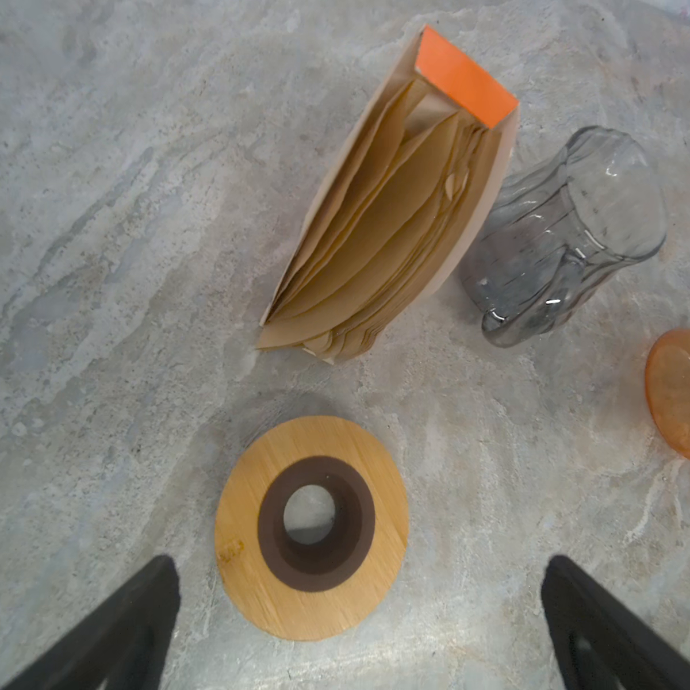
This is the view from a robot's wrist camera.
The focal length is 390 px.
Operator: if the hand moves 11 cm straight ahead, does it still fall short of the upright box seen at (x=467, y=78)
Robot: Yes.
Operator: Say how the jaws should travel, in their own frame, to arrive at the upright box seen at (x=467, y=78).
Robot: Right by 1.9 in, then up by 4.4 in, then forward by 5.5 in.
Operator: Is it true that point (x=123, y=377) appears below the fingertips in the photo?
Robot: No.
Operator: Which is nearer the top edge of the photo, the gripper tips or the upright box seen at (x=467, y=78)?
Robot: The upright box seen at (x=467, y=78).
